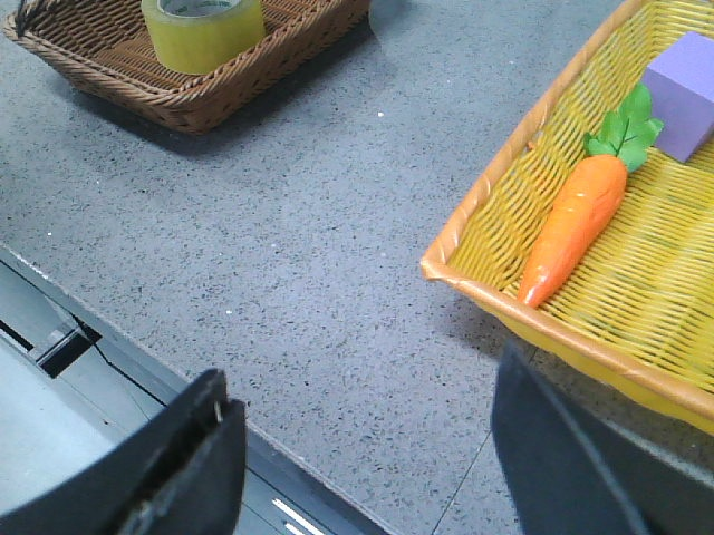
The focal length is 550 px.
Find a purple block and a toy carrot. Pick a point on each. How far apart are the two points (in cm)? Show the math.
Purple block: at (677, 78), depth ≈ 39.2 cm
Toy carrot: at (588, 200), depth ≈ 36.1 cm
Offset in the image plane ≈ 11.7 cm
Depth offset = 39.2 − 36.1 = 3.1 cm
Total distance = √(offset in the image plane² + depth offset²) = √(11.7² + 3.1²) = 12.1 cm
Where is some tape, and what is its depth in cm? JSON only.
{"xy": [196, 33], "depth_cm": 49.3}
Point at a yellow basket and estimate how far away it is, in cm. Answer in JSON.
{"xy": [630, 320], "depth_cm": 33.9}
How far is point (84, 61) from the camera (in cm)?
44.9
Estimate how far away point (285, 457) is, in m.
0.303
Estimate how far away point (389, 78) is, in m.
0.536
